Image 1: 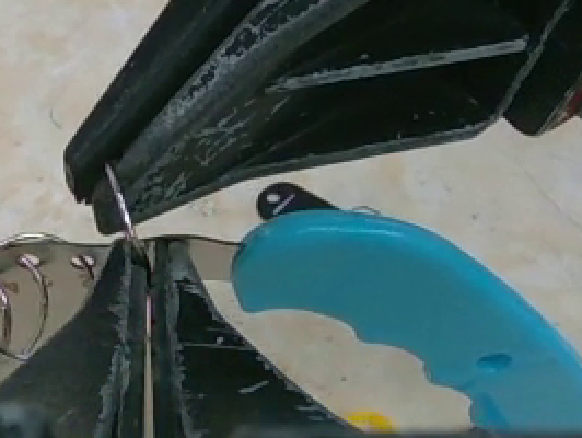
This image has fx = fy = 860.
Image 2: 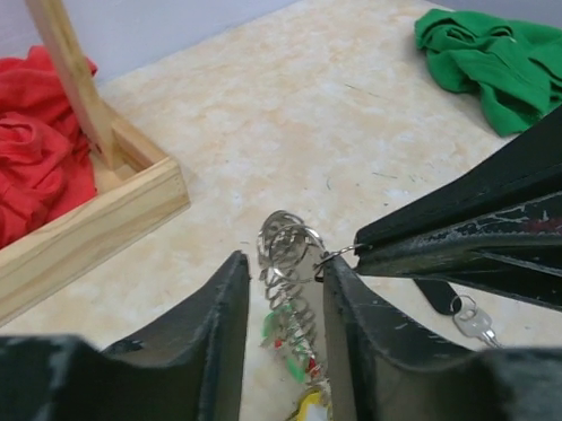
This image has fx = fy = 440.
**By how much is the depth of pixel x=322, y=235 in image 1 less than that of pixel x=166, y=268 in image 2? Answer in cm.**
22.9 centimeters

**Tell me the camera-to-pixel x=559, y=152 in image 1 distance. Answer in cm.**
Roughly 38.1 centimeters

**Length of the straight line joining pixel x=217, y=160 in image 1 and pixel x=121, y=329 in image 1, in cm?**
Roughly 5.2 centimeters

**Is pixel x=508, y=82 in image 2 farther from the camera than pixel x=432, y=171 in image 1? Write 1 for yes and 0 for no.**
1

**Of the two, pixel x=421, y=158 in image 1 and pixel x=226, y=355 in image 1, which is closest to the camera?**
Pixel x=226, y=355 in image 1

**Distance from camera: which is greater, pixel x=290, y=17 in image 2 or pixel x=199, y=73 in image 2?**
Pixel x=290, y=17 in image 2

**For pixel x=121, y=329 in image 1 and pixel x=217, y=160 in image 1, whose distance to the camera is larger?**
Pixel x=217, y=160 in image 1

